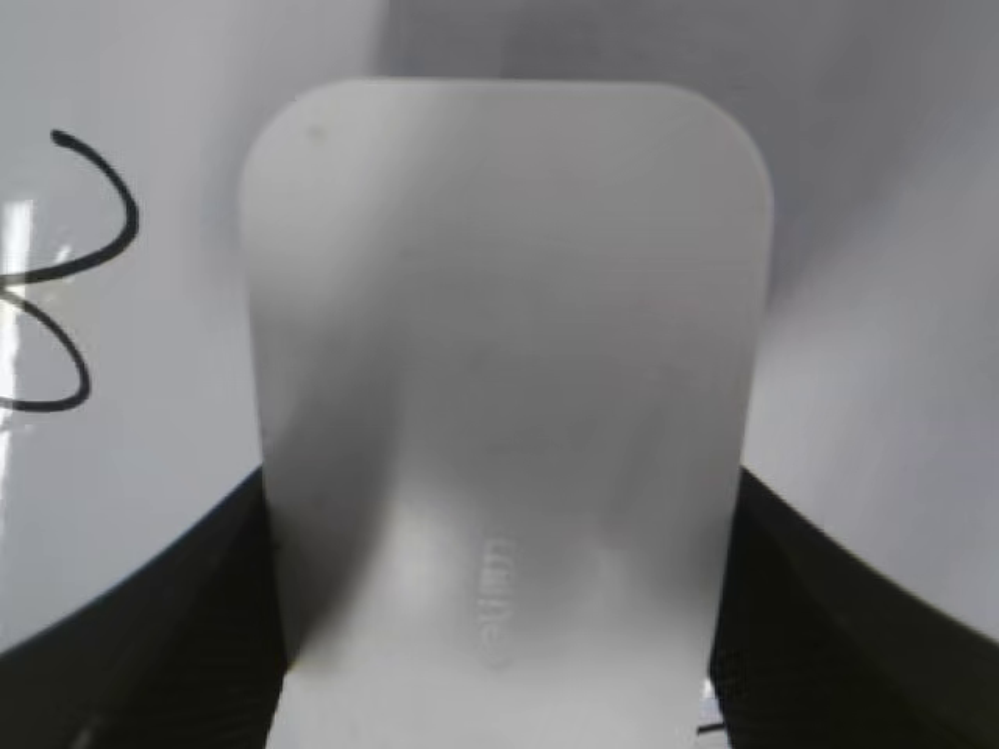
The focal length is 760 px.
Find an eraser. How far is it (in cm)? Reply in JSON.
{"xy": [500, 358], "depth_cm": 9.0}
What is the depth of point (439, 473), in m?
0.094
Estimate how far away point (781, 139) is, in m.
0.148
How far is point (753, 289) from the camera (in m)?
0.087
